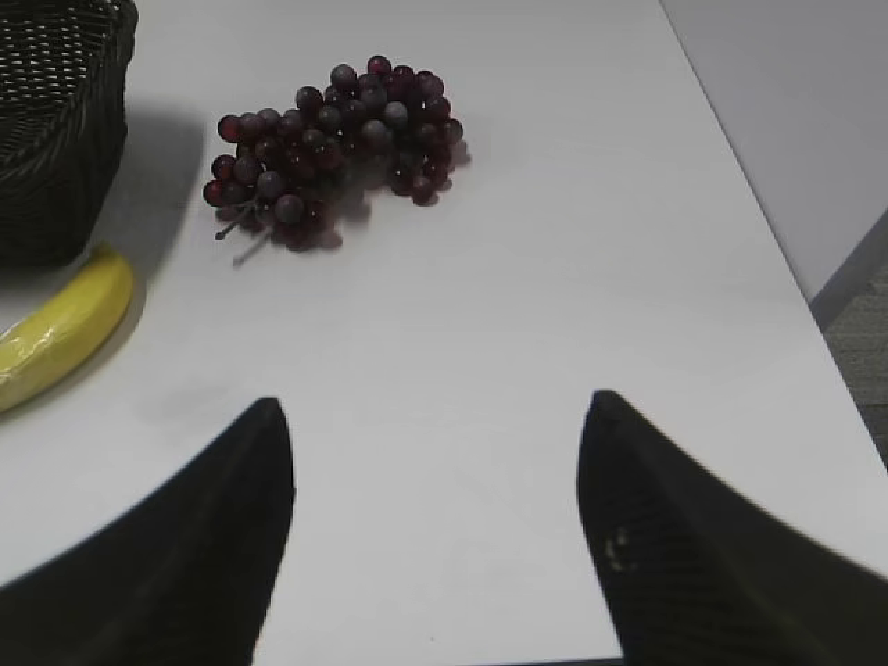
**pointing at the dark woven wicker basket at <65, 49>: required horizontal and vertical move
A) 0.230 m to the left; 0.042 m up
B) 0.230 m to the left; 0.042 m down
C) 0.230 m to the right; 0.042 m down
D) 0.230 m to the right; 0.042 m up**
A

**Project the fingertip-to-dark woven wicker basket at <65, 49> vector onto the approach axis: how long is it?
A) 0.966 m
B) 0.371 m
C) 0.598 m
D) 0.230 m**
B

